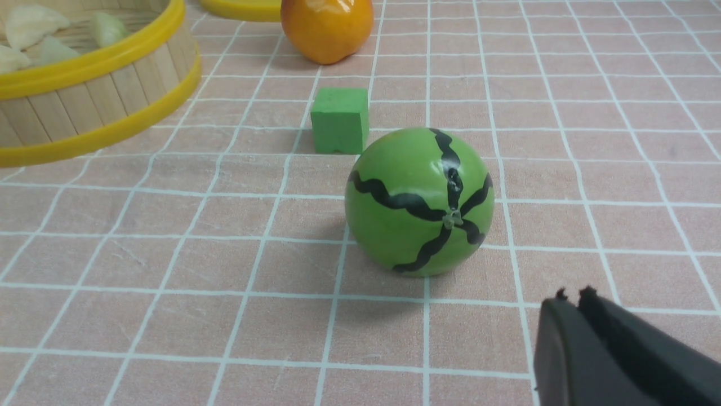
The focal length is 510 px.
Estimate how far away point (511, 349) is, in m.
0.248
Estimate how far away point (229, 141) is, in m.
0.396
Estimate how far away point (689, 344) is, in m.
0.243
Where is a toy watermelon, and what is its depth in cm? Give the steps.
Location: (419, 186)
Edges: (419, 127), (419, 276)
Apparent size = 276 − 127 = 149 px
Physical size ≈ 7.4 cm
Depth = focal length × physical size ÷ apparent size = 510 × 7.4 ÷ 149 = 25.3 cm
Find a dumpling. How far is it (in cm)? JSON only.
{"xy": [16, 61], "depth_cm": 44.8}
